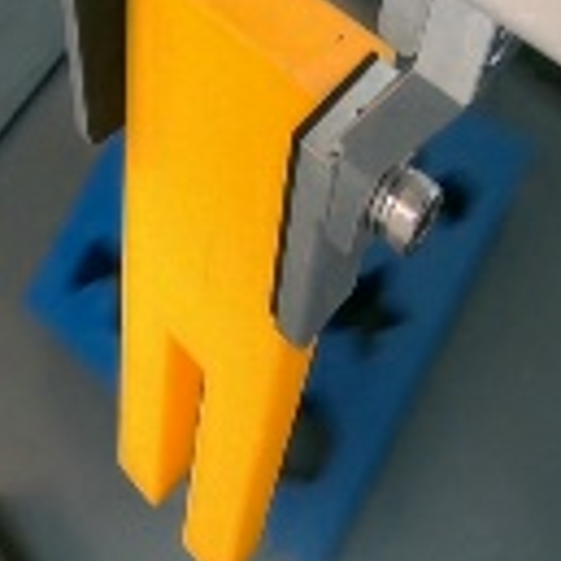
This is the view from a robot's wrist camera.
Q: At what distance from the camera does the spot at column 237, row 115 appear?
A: 13.2 centimetres.
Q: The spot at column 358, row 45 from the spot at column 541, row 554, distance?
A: 35.7 centimetres.
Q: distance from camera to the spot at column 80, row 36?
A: 13.7 centimetres.
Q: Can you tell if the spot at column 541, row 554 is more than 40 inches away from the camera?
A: No.
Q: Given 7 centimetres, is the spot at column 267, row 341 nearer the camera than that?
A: No.
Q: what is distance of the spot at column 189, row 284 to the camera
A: 16.6 centimetres.
